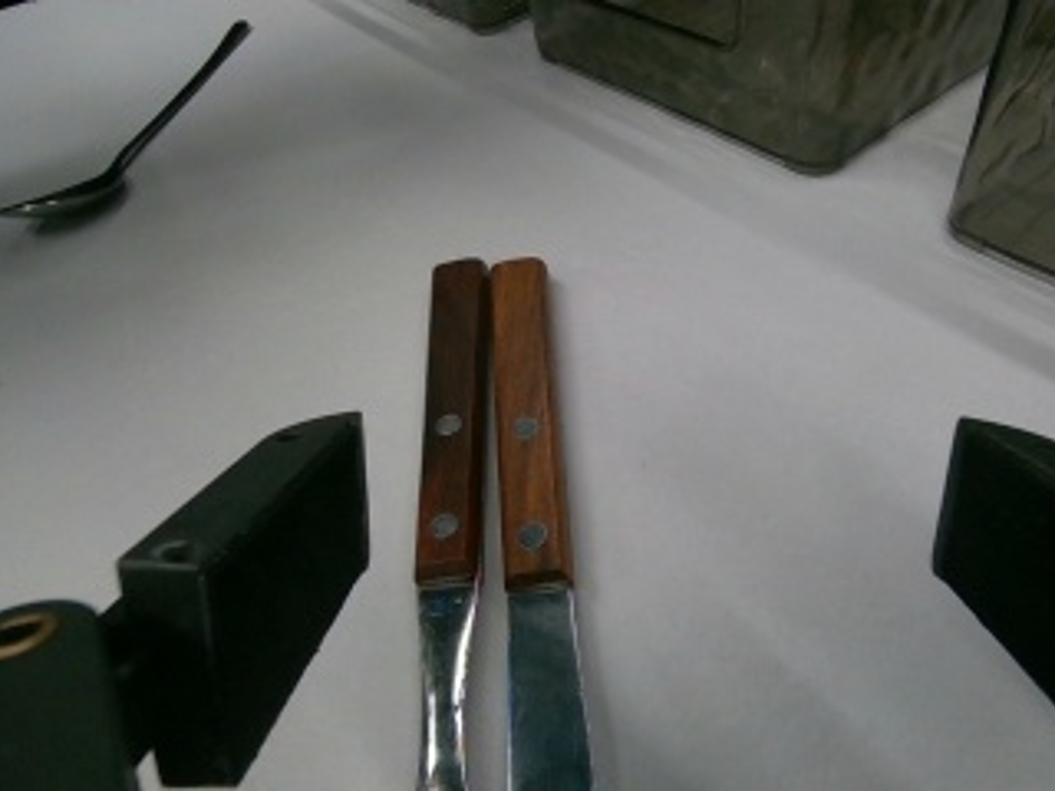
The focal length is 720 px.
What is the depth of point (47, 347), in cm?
21.9
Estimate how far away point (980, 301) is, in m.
0.179
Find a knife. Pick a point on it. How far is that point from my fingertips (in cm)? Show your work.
Where the fingertips would meet: pixel (636, 437), depth ~ 11.2 cm
Knife: pixel (456, 370), depth ~ 17.4 cm
Forward = object depth - fingertip depth = 17.4 - 11.2 = 6.2 cm
Right of the fingertips ~ -3.9 cm
Down from the fingertips ~ -1.3 cm
Total distance = sqrt(forward**2 + right**2 + down**2) = sqrt(6.2**2 + (-3.9)**2 + (-1.3)**2) = 7.4 cm
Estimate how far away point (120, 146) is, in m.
0.304
